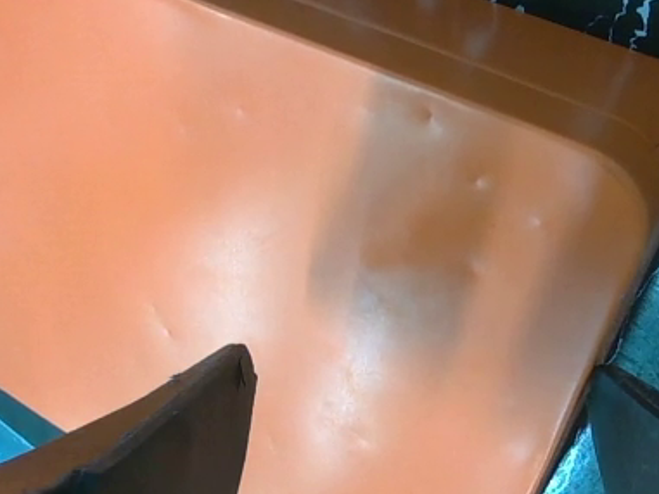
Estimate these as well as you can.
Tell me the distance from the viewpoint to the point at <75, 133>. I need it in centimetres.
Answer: 19.8 cm
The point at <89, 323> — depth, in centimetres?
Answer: 23.9 cm
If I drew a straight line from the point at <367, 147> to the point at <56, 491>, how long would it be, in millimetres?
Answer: 86 mm
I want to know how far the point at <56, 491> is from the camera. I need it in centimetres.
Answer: 7.8 cm
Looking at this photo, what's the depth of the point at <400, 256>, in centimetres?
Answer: 14.6 cm
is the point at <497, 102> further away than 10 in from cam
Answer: No
